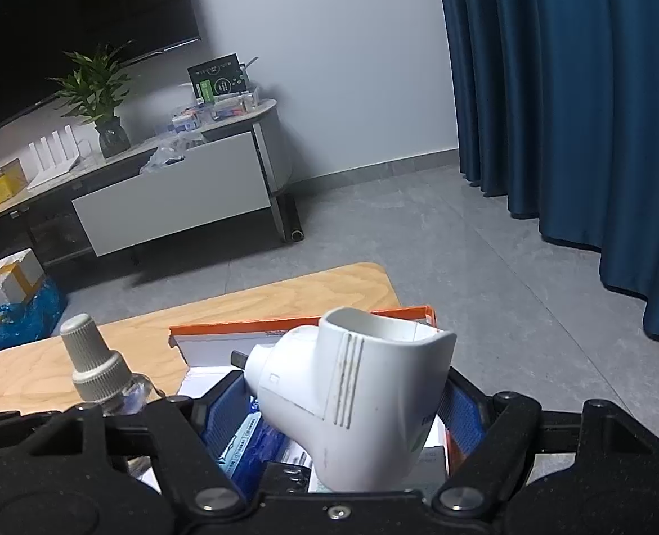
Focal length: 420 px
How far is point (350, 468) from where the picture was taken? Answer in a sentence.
The camera depth at point (350, 468) is 103mm.

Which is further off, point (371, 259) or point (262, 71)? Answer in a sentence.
Of point (371, 259) and point (262, 71), the more remote from the camera is point (262, 71).

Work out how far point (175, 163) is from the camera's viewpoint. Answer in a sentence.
The range from the camera to point (175, 163) is 1108mm.

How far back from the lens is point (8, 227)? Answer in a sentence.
Point (8, 227) is at a depth of 1210mm.

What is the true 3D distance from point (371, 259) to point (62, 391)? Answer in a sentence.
The distance of point (371, 259) from point (62, 391) is about 950mm.

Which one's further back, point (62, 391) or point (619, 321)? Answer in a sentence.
Of point (62, 391) and point (619, 321), the camera is farther from point (619, 321).

